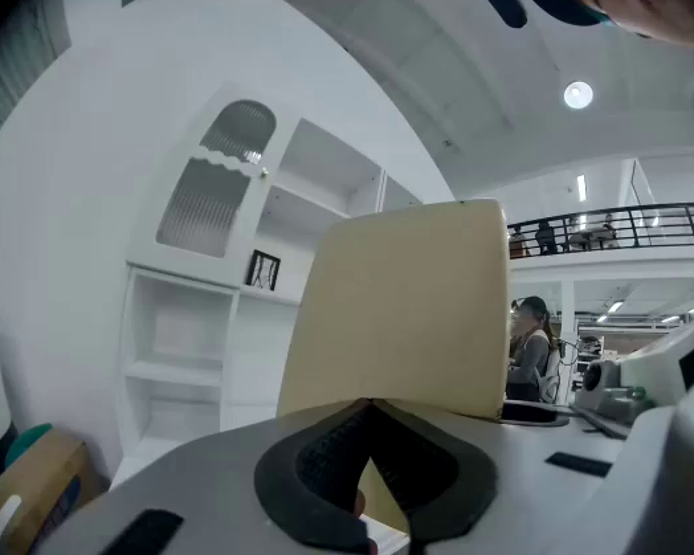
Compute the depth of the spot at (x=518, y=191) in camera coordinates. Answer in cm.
320.0 centimeters
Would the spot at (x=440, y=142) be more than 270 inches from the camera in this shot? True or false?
False
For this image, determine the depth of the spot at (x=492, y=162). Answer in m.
3.271 meters
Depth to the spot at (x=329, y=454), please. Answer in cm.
6.3 centimeters
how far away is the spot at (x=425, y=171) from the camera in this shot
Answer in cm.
149.5 centimeters
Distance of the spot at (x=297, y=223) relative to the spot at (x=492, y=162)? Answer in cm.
457.3 centimeters
